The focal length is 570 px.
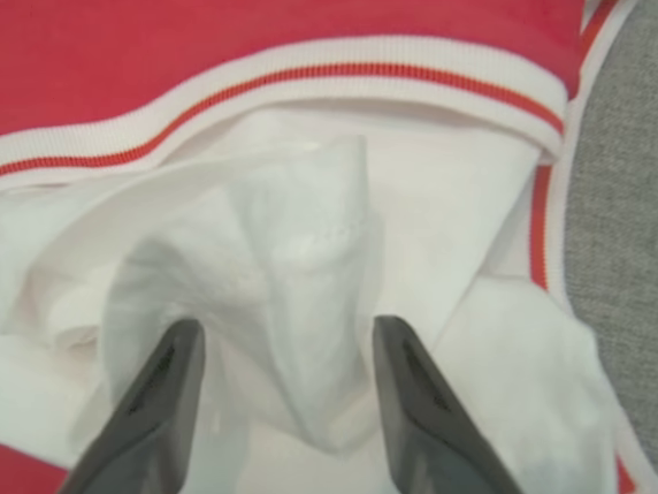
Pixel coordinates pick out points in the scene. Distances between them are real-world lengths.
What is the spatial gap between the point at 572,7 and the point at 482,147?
42 mm

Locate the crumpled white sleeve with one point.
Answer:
[289, 257]

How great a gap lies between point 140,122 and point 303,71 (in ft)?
0.15

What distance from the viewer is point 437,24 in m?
0.14

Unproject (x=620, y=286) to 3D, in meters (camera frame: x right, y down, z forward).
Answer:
(0.064, 0.009, 0.132)

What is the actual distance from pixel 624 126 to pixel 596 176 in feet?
0.05

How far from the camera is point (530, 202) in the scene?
0.14 meters

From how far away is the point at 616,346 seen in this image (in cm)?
12.8

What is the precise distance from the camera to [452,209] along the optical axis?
12.9 centimetres

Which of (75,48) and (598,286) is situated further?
(75,48)

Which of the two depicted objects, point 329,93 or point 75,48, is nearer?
point 329,93

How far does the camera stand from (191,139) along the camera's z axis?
5.76 inches

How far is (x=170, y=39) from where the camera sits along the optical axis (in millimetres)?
167

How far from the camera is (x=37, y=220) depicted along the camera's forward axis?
133mm

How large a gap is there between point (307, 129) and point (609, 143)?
0.07 m

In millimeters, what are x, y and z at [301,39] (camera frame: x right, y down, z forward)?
(-7, -52, 146)

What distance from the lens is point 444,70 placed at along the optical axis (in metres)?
0.13
